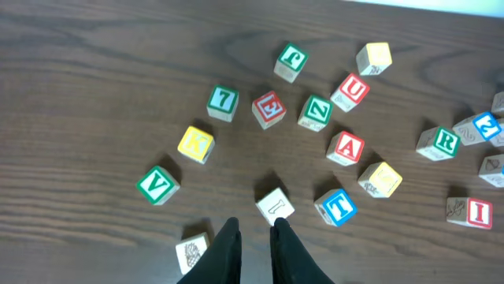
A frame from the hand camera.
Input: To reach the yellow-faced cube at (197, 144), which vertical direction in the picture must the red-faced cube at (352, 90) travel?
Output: down
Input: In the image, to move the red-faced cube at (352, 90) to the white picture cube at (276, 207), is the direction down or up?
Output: down
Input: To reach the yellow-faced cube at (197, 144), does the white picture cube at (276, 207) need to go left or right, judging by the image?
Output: left
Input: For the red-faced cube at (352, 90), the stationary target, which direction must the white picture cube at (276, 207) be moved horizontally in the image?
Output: right
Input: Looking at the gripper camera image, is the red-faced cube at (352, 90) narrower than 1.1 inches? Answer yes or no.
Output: No
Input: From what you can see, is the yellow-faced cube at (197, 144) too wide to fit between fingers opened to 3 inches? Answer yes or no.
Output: No
